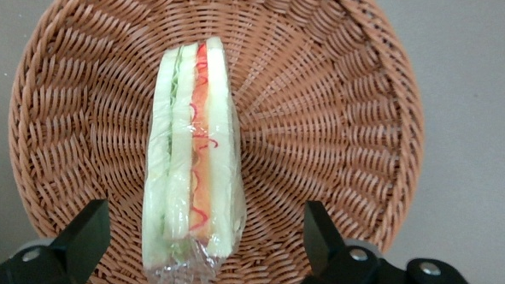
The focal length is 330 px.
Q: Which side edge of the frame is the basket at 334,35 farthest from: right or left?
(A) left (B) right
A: A
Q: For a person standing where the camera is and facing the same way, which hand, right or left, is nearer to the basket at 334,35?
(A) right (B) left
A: A
